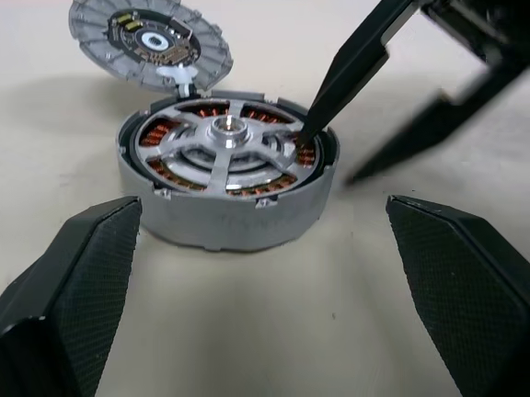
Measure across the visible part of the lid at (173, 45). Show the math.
True size: about 8.5 cm
Edge pixels: (69, 11), (231, 65)
Size in pixels = sqrt((231 - 69)^2 + (65 - 11)^2) = 171 px
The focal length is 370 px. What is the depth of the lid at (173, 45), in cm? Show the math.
Depth = focal length * true size / size in pixels = 370 * 8.5 / 171 = 18.4 cm
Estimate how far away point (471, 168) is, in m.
0.18
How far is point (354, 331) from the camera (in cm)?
10.7
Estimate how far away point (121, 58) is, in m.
0.18
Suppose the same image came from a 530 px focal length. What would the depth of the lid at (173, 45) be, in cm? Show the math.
Depth = focal length * true size / size in pixels = 530 * 8.5 / 171 = 26.3 cm
